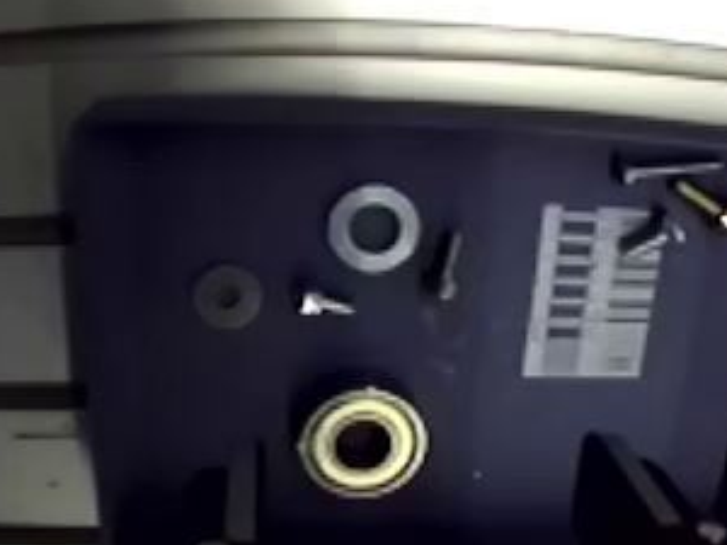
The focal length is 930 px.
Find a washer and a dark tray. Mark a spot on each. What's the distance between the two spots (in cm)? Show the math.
Washer: pixel (369, 197), depth ≈ 22.9 cm
Dark tray: pixel (209, 178), depth ≈ 23.0 cm
Difference across the image ≈ 4.0 cm
Depth difference = 23.0 - 22.9 = 0.1 cm
Total distance = √(difference across the image² + depth difference²) = √(4.0² + 0.1²) = 4.0 cm
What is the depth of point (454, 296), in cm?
24.4
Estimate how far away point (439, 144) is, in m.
0.226
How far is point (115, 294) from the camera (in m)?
0.227
